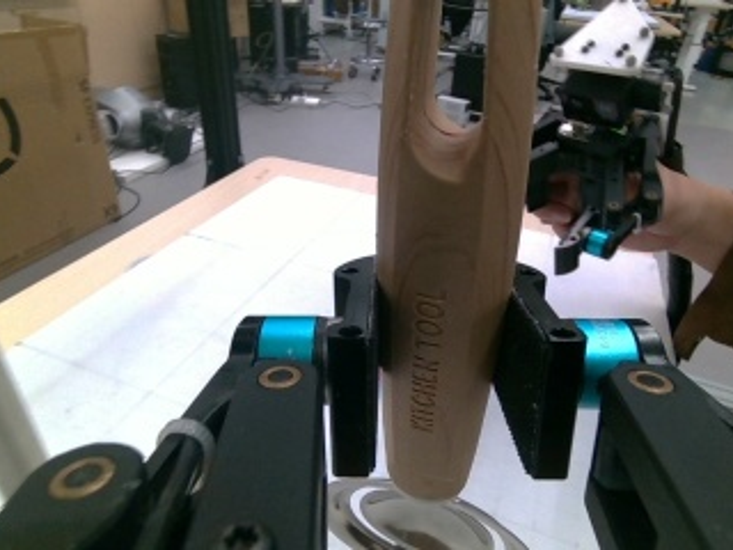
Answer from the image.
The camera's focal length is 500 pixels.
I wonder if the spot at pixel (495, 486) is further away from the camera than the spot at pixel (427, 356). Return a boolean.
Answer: True
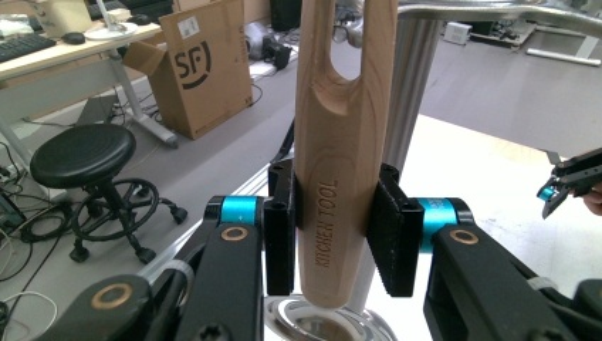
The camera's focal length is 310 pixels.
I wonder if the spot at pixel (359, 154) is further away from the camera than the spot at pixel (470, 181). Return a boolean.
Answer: False
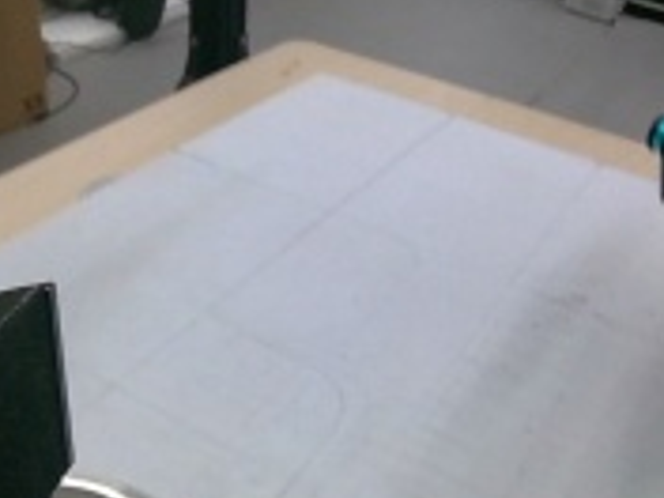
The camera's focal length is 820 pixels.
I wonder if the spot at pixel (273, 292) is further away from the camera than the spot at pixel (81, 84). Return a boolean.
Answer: False
